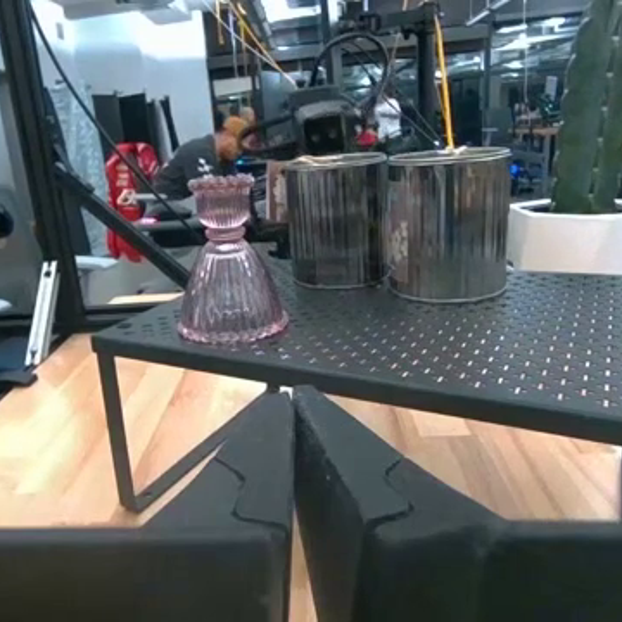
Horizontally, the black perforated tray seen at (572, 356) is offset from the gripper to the right.
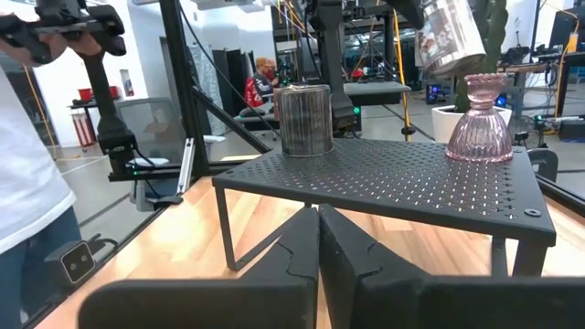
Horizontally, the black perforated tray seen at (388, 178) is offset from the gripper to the right.
